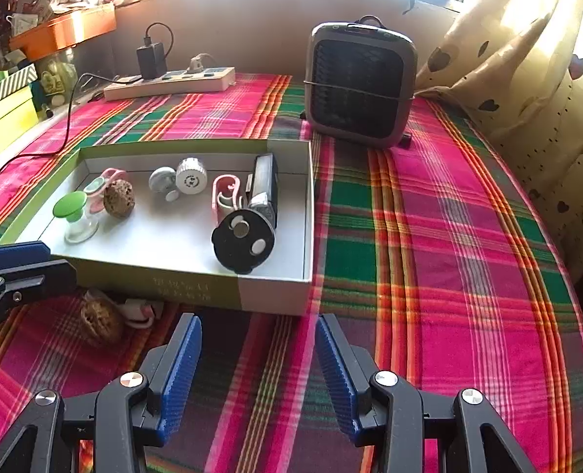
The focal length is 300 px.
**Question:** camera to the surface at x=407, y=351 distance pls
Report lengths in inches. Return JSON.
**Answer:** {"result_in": 6.4}

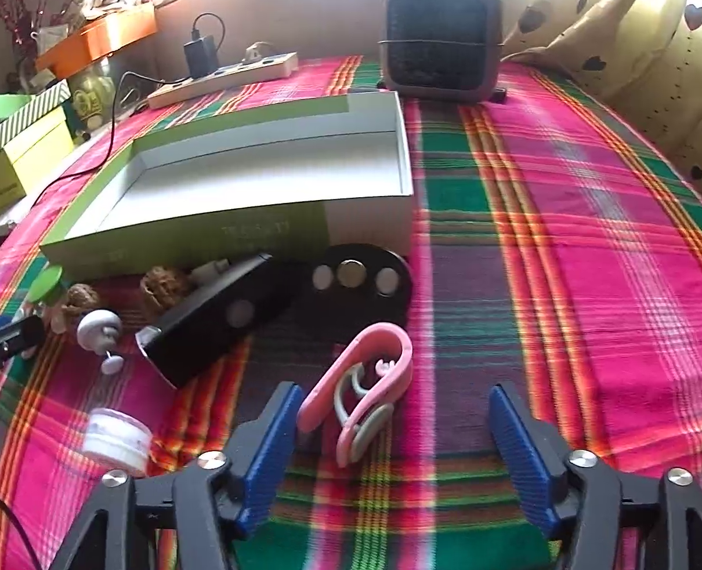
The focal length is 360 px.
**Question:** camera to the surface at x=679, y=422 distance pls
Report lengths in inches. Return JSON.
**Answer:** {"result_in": 3.6}

